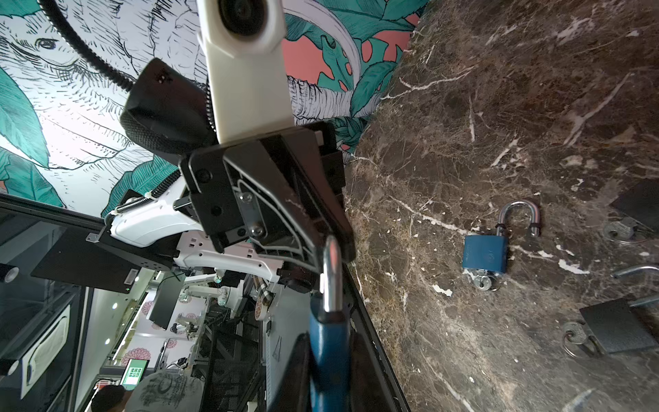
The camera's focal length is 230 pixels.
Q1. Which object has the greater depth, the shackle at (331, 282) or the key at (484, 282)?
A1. The key.

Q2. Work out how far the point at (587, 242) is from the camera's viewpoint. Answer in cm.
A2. 20.9 cm.

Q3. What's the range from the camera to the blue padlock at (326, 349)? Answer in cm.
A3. 7.1 cm.

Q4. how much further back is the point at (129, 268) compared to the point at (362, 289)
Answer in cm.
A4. 27.9 cm.

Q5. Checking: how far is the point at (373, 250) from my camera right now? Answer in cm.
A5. 47.2 cm.

